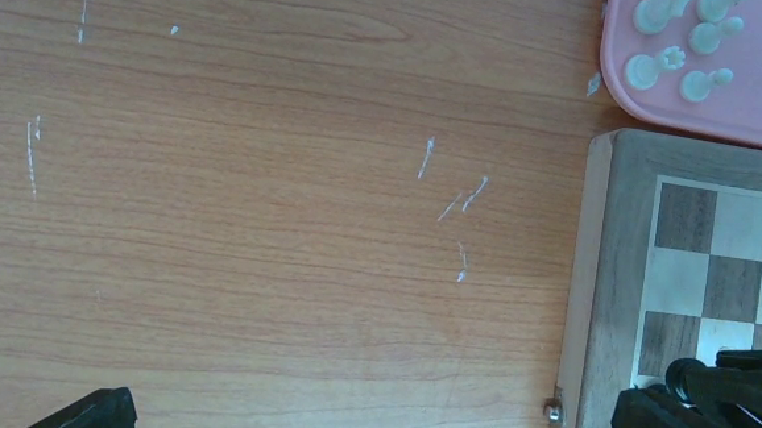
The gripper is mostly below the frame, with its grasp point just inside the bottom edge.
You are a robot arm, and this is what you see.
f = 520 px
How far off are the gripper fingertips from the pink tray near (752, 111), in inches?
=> Roughly 11.3 in.
